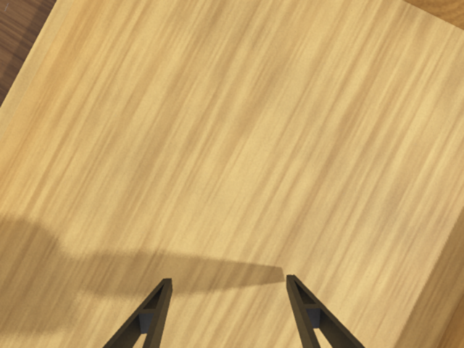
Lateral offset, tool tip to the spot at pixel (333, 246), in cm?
5.3 cm right.

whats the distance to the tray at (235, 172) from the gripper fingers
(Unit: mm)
~55 mm.

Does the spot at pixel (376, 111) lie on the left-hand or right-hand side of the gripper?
Right.

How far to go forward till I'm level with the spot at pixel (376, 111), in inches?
~1.1 in.

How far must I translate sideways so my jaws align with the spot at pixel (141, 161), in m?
0.045 m left.

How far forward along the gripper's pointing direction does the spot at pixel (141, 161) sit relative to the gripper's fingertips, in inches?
~1.0 in.

